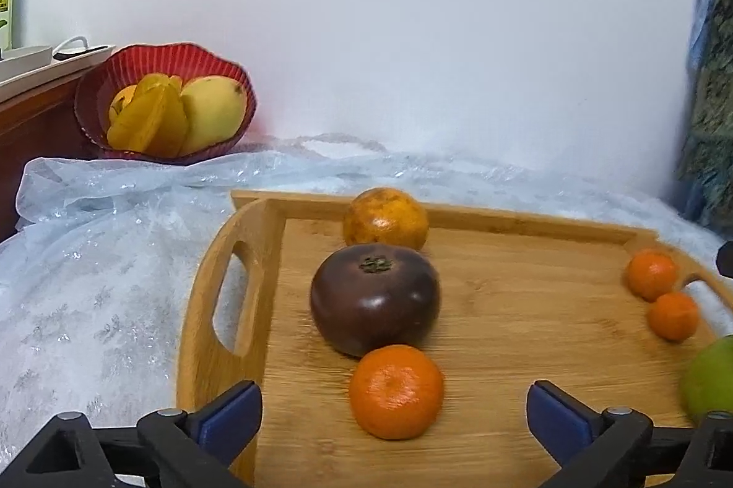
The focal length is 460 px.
<question>Reading the picture as a north-up map, is the mottled orange located at (385, 218) further south than the green citrus?</question>
<answer>no</answer>
<question>If the robot exchanged the positions of the green citrus and the mottled orange located at (385, 218), would the green citrus appear on the left or right of the mottled orange located at (385, 218)?</question>
<answer>left</answer>
<question>Nudging the green citrus so it sits nearer the image's vertical centre line means moving it which way, right or left?</question>
<answer>left</answer>
